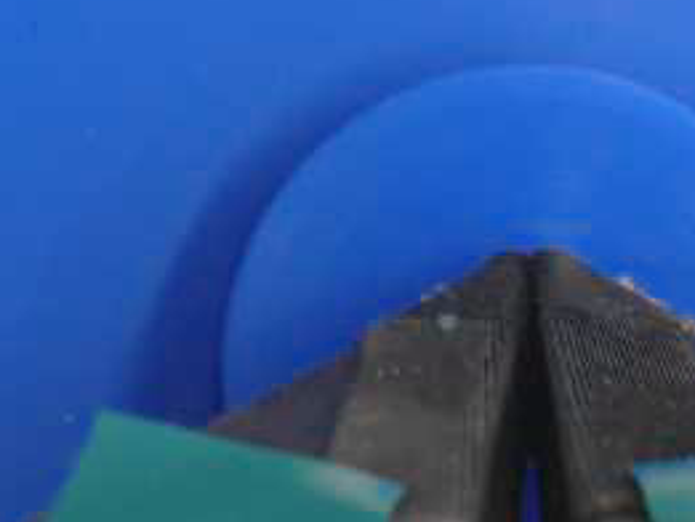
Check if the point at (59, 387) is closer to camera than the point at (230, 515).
No.
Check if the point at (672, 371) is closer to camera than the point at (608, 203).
Yes.
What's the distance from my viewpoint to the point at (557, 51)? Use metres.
About 0.163 m.
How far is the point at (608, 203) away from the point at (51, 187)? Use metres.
About 0.053 m.
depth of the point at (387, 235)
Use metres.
About 0.161 m.
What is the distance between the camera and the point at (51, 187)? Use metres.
About 0.166 m.
